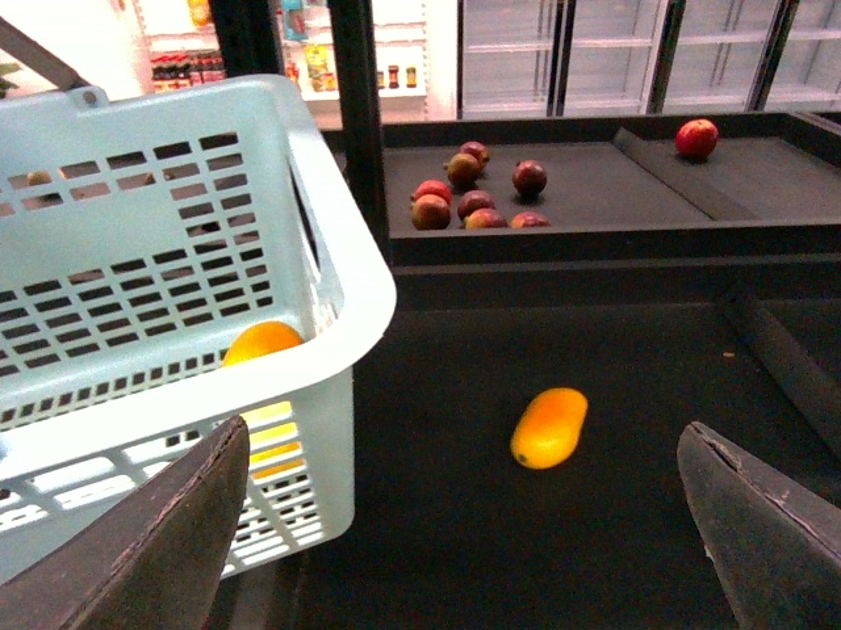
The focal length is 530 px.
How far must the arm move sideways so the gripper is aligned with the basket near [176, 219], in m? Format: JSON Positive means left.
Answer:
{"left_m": 0.178}
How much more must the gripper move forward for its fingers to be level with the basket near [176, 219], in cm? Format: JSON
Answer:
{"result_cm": 27.0}
